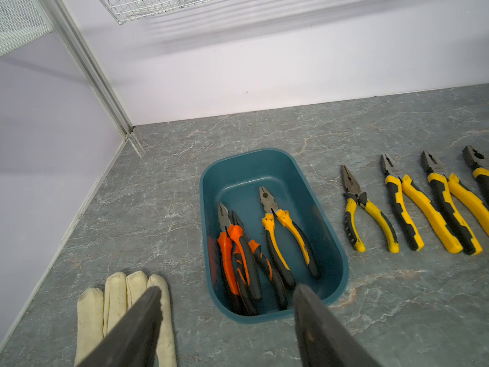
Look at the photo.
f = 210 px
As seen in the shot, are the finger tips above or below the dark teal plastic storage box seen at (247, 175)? below
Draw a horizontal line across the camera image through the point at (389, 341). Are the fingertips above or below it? above
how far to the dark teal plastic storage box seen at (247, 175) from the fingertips 32.0 cm
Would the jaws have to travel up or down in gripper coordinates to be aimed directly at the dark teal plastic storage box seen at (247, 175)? down
